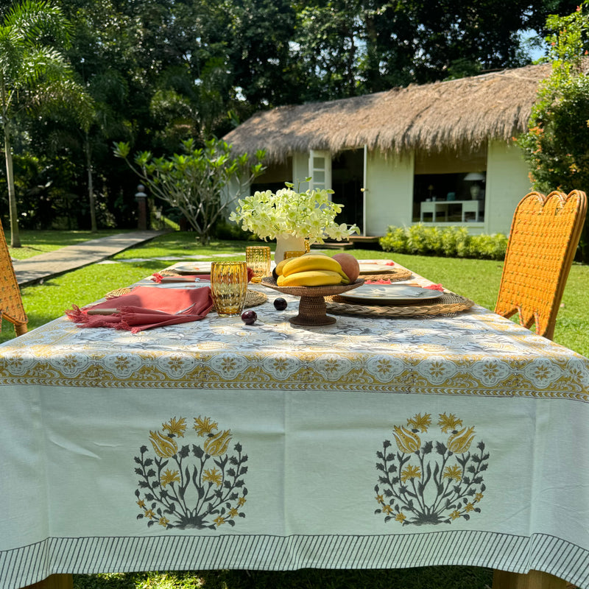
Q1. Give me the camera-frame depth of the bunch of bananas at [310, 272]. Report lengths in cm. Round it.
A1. 165

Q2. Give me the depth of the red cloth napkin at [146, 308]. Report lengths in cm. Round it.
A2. 177

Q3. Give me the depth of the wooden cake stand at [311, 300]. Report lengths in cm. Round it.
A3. 171

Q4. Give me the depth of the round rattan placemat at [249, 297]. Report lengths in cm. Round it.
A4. 205

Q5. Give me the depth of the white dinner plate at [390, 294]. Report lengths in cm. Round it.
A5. 198

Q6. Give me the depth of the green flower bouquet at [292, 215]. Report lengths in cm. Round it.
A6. 219

